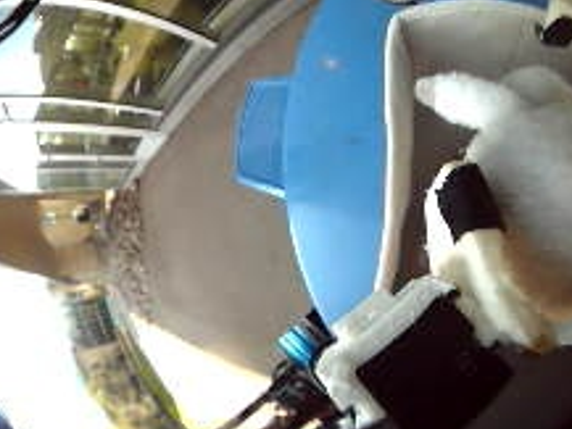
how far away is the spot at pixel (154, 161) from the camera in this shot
2.80m
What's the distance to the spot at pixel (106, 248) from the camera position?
5.33m
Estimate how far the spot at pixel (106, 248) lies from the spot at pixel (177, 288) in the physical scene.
4.94m
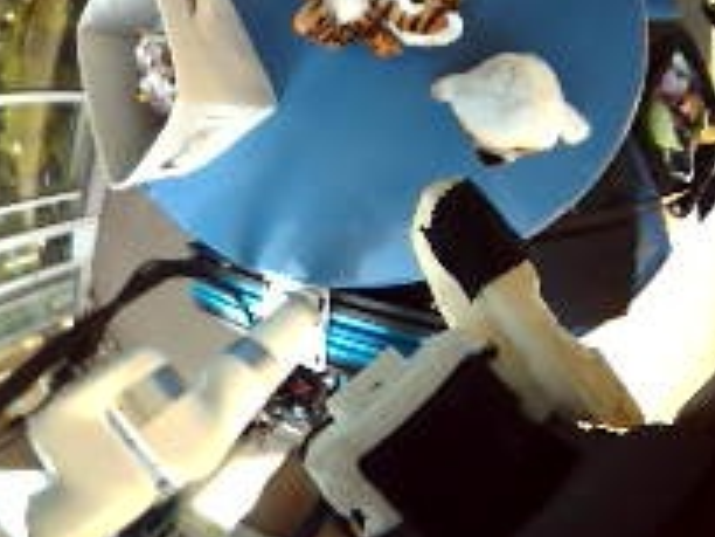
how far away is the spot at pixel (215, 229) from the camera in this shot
0.43m
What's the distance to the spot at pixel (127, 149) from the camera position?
0.28m
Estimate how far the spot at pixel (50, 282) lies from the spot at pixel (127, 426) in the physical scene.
4.17m
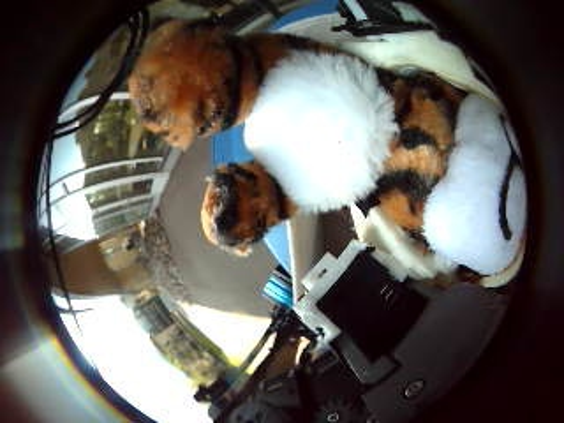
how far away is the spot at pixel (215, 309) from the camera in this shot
3.02m
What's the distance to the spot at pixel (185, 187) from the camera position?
1.89m
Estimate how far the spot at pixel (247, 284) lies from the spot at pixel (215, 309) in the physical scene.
2.53m
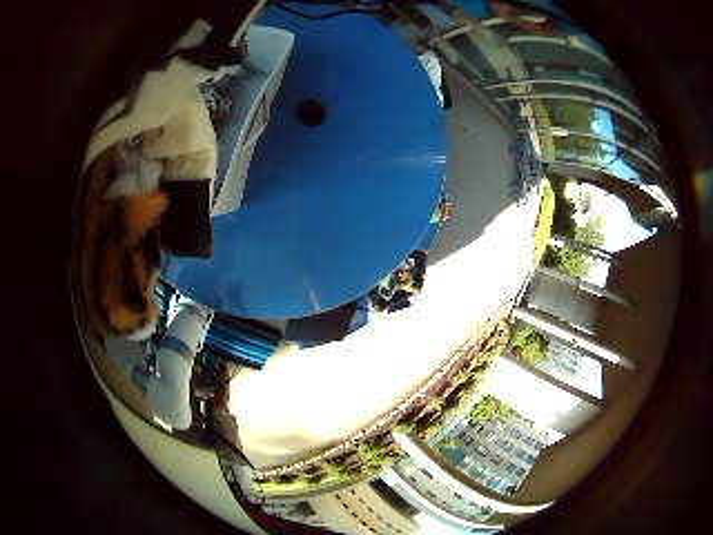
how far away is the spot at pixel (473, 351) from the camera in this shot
4.31m
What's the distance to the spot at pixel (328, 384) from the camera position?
1.46m
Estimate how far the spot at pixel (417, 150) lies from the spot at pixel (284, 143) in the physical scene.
0.42m
